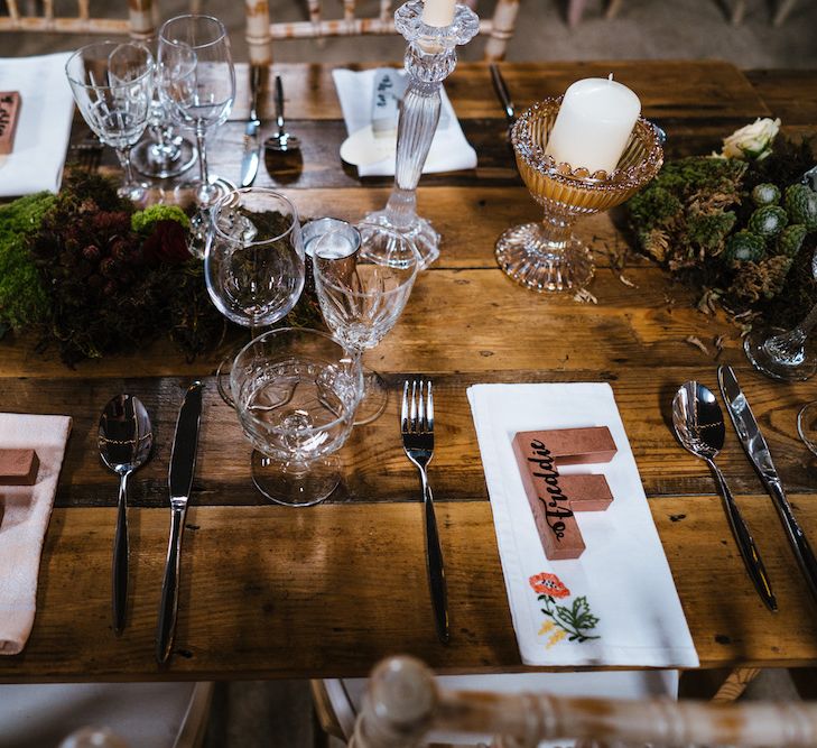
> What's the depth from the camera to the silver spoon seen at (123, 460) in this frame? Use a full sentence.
The silver spoon seen at (123, 460) lies at roughly 0.828 meters from the camera.
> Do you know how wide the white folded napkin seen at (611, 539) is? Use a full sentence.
The white folded napkin seen at (611, 539) measures 0.112 meters across.
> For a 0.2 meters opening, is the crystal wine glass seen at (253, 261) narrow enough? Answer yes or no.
Yes
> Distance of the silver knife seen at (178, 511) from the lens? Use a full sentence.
As far as I can tell, the silver knife seen at (178, 511) is 0.804 meters from the camera.
